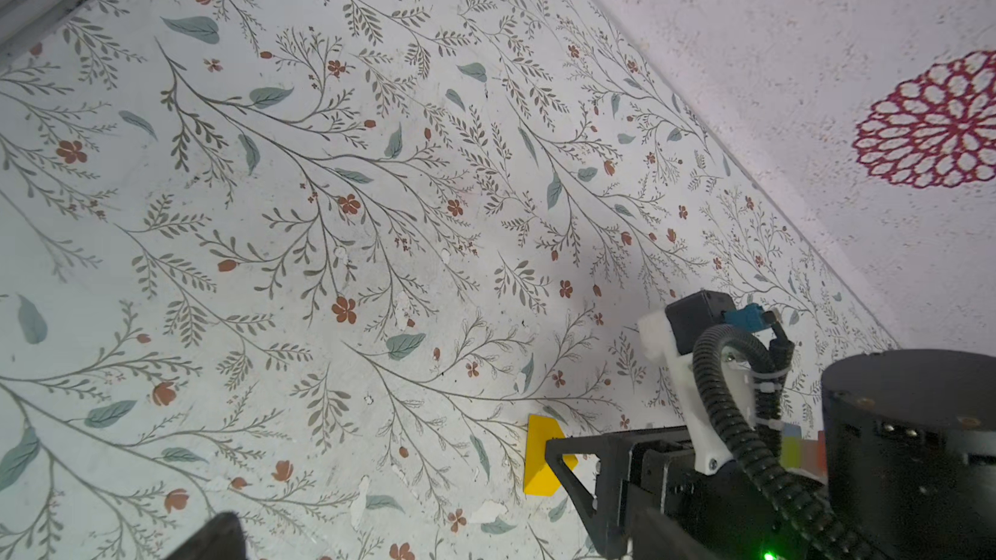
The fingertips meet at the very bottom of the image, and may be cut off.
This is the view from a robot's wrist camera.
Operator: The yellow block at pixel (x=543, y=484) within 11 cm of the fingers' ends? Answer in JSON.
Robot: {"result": false}
